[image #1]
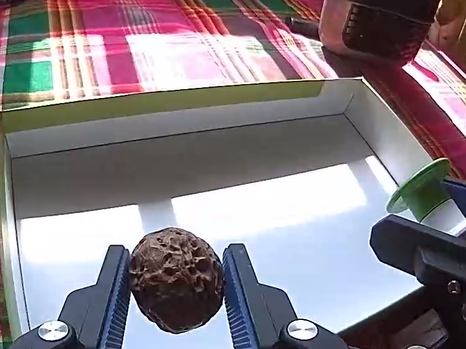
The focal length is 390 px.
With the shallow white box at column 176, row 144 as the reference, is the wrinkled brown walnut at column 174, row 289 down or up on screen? down
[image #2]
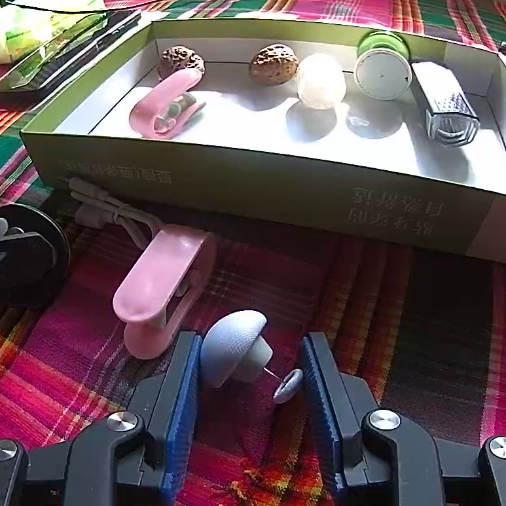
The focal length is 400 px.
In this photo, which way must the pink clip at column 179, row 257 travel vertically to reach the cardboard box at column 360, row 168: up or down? up
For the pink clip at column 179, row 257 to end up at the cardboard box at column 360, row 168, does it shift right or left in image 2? right
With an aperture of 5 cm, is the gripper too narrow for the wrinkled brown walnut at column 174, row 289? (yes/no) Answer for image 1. no
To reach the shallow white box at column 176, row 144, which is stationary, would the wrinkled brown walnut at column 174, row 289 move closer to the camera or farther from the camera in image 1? farther
